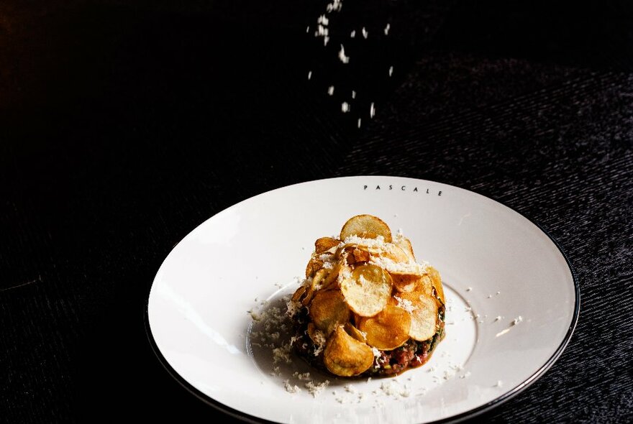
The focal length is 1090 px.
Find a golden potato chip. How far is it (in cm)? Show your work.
Location: (387, 328)
Edge pixels: (367, 334), (410, 320)
Size in the image = √((410 − 367)² + (334 − 320)²) = 45 px
Actual size ≈ 2.8 cm
Depth = focal length × actual size / size in the image = 1090 × 2.8 / 45 = 67.8 cm
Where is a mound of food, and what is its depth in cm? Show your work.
Location: (367, 304)
Edge pixels: (364, 374), (371, 216)
Size in the image = √((371 − 364)² + (374 − 216)²) = 158 px
Actual size ≈ 10.1 cm
Depth = focal length × actual size / size in the image = 1090 × 10.1 / 158 = 69.7 cm
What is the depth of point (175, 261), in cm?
76.6
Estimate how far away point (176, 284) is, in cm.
75.1
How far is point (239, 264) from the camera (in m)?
0.802
